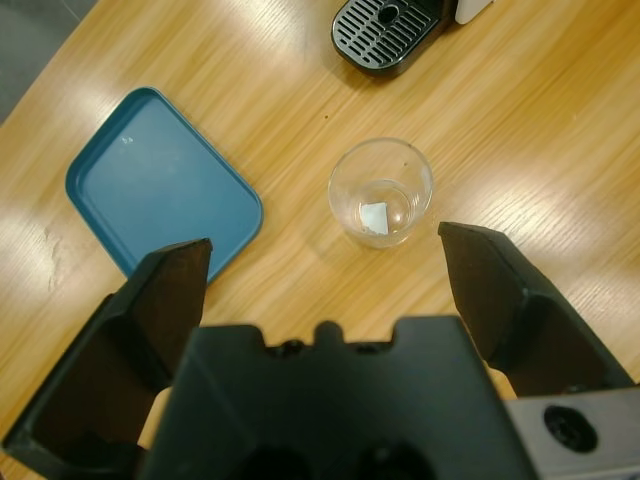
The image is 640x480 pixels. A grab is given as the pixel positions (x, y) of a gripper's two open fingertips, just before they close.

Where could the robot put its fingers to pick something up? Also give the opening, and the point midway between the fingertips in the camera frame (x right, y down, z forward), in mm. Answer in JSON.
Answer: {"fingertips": [[171, 132], [196, 103]], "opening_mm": 45, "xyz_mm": [-164, -162, 340]}

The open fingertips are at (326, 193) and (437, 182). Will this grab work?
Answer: Yes

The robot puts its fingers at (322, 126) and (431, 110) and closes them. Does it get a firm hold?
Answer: No

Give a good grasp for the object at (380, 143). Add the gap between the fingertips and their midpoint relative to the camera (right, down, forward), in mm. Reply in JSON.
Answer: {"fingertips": [[324, 195], [438, 176]], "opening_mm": 90, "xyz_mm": [42, -58, 236]}

